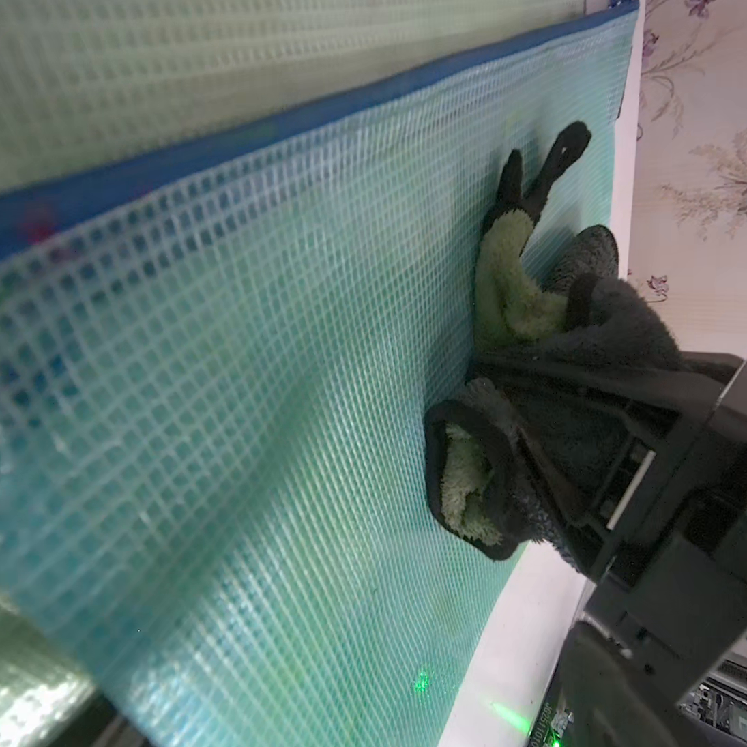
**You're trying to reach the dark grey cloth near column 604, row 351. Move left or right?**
right

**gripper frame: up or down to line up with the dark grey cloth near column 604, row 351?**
up

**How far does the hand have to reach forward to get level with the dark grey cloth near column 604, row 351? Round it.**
7 centimeters

